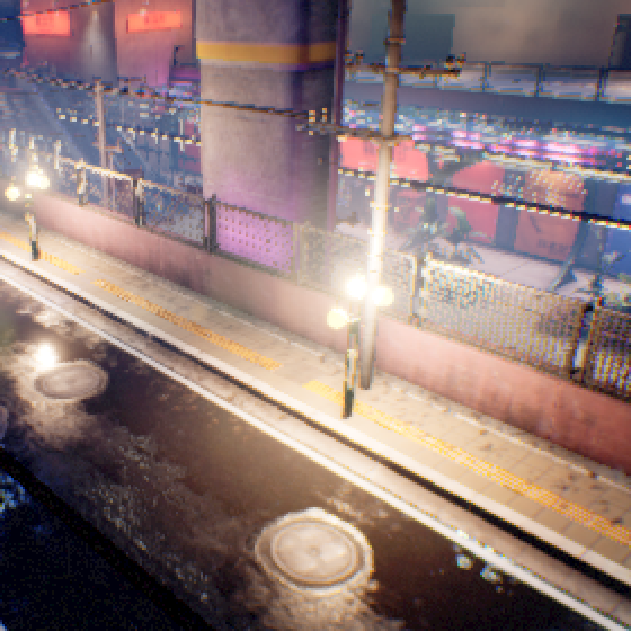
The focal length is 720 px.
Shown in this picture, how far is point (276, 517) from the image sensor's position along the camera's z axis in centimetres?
973

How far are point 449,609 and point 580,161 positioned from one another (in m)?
28.7

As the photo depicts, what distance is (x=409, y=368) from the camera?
1269 cm

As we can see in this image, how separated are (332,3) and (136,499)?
10.2m

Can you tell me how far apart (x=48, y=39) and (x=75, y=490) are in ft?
161

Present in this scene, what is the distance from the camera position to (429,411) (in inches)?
475

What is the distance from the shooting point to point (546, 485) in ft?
34.6

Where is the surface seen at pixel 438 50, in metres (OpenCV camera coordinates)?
(9.06, -21.21, 61.53)

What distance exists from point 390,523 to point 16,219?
1563 cm

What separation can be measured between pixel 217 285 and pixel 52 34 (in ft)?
139

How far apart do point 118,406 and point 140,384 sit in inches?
32.6

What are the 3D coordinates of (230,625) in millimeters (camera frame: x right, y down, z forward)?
(-986, 3452, 8006)

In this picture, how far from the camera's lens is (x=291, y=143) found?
15.2 m

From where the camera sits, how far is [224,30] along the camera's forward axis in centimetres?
1529

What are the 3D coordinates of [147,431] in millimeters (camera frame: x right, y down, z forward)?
(-2734, 1869, 11277)

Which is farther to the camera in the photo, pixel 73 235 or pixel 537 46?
pixel 537 46

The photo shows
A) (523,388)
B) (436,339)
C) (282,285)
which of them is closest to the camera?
(523,388)

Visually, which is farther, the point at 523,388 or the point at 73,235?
the point at 73,235

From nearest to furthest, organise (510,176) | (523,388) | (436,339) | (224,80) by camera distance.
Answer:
(523,388), (436,339), (224,80), (510,176)

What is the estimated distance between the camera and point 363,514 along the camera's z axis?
996cm

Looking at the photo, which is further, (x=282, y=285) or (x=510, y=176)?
(x=510, y=176)

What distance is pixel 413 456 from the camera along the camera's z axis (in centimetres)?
1092

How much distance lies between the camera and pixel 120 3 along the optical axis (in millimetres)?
44468
